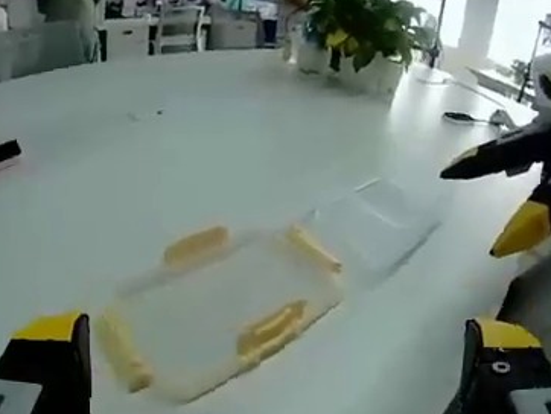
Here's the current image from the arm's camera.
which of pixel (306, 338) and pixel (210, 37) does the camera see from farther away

pixel (210, 37)

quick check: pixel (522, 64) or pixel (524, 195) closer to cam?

pixel (524, 195)

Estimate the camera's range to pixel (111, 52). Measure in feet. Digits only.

8.3

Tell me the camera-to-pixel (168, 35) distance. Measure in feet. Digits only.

9.5

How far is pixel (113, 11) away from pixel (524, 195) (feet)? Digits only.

17.1

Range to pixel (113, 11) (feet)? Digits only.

12.2

